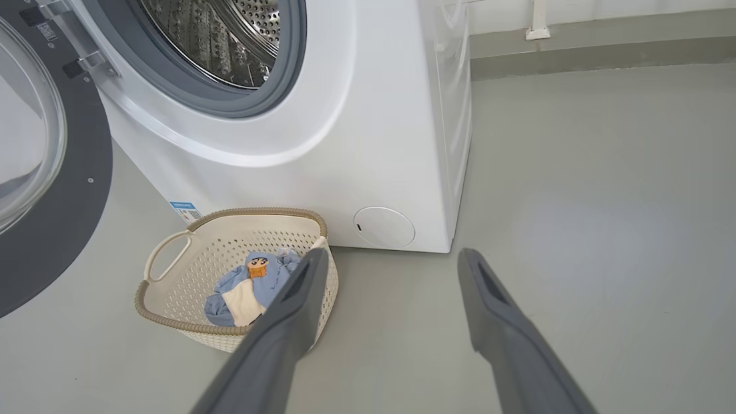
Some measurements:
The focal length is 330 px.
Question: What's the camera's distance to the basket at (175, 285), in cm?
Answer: About 55.4 cm

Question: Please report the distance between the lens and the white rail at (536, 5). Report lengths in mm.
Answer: About 923 mm

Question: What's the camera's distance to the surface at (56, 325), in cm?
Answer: About 71.1 cm

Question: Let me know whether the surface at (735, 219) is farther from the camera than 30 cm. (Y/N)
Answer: Y

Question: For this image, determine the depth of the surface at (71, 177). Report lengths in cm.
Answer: About 45.7 cm

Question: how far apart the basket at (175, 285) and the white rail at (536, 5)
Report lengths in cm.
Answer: About 113.2 cm

